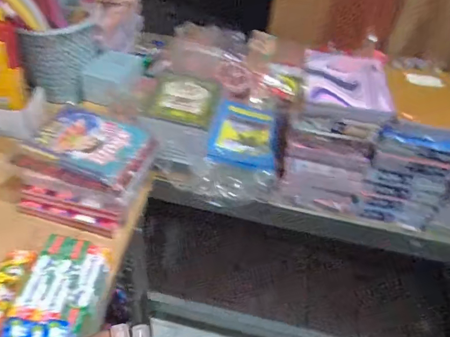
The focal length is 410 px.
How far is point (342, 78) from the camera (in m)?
0.79
